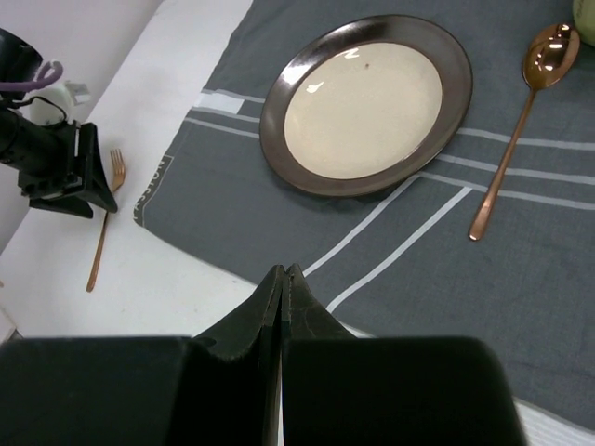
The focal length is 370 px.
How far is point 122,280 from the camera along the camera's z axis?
47.0 cm

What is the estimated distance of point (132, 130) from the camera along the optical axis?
0.576 m

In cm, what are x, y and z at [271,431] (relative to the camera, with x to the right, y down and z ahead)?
(-0.6, 4.3, 7.6)

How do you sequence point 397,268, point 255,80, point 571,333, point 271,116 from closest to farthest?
point 571,333 → point 397,268 → point 271,116 → point 255,80

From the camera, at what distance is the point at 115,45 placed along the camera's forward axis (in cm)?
67.1

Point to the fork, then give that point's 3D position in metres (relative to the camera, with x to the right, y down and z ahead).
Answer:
(99,244), at (-0.280, 0.027, 0.512)

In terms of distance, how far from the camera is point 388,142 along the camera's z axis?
0.366 meters

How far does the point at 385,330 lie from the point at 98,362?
30.1cm

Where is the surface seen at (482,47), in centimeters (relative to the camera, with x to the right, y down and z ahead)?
(18.1, -17.7, 36.0)

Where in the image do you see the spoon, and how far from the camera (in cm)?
[516,139], 31.8 cm

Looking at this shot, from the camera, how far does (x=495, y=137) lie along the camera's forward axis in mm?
327

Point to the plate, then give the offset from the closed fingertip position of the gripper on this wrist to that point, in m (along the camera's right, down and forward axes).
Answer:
(364, 102), offset (0.076, -0.153, 0.248)

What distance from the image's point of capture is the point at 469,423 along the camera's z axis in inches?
1.14

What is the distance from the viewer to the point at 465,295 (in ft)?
0.963

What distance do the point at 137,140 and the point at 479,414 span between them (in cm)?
61.1

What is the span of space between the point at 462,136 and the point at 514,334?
179 mm

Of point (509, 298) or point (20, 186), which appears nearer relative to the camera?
point (509, 298)

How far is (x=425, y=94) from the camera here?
14.39 inches

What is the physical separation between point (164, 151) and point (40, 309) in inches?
11.30

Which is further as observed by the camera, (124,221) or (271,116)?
(124,221)
